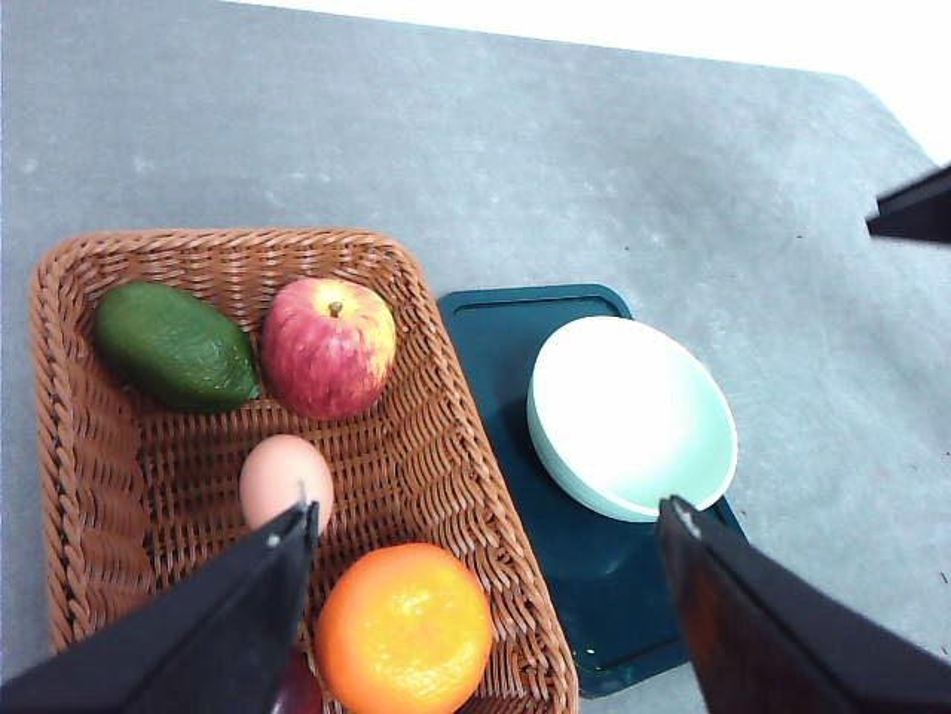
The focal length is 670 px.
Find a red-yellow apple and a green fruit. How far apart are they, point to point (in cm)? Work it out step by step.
Red-yellow apple: at (329, 341), depth ~ 33.6 cm
Green fruit: at (164, 338), depth ~ 32.5 cm
Offset in the image plane ~ 7.6 cm
Depth offset = 33.6 - 32.5 = 1.1 cm
Total distance = sqrt(offset in the image plane**2 + depth offset**2) = sqrt(7.6**2 + 1.1**2) = 7.7 cm
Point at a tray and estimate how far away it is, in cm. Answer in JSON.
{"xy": [602, 571], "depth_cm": 40.8}
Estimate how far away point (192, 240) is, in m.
0.363
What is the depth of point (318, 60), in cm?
58.9
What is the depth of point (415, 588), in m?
0.294
